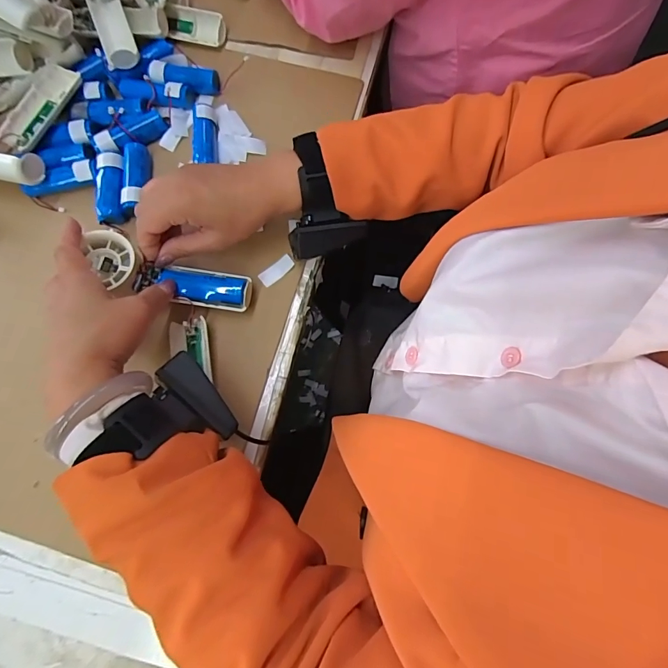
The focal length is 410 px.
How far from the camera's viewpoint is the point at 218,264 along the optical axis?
37.3 centimetres

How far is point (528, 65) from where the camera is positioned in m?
0.354

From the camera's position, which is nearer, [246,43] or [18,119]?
[18,119]

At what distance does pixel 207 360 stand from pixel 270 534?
162 mm

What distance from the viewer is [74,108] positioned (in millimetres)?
401

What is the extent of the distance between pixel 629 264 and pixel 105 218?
0.412 metres

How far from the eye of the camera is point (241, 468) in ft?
0.890

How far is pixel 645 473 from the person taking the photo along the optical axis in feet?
0.466

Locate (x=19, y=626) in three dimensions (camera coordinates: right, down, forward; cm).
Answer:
(-24.1, 22.3, 33.8)

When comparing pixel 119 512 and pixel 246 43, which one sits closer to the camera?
pixel 119 512

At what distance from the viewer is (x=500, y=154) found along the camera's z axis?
0.313 meters

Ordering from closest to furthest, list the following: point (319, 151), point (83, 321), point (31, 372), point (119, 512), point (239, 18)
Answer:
point (119, 512) → point (83, 321) → point (319, 151) → point (31, 372) → point (239, 18)

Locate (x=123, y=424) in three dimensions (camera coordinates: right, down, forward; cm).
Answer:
(-12.6, 5.3, 25.2)

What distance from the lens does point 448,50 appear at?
1.201ft

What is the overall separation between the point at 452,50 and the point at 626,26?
0.467 feet

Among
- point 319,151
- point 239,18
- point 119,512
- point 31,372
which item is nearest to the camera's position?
point 119,512

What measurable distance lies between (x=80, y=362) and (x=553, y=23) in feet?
1.444

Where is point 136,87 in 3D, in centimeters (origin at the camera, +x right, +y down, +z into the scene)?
(-20.6, -25.7, 40.7)

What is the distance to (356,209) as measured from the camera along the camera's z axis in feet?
1.137

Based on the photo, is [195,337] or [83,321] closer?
[83,321]

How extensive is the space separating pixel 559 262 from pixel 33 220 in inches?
18.28

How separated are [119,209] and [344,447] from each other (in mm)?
304

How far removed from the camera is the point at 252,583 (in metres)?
0.227
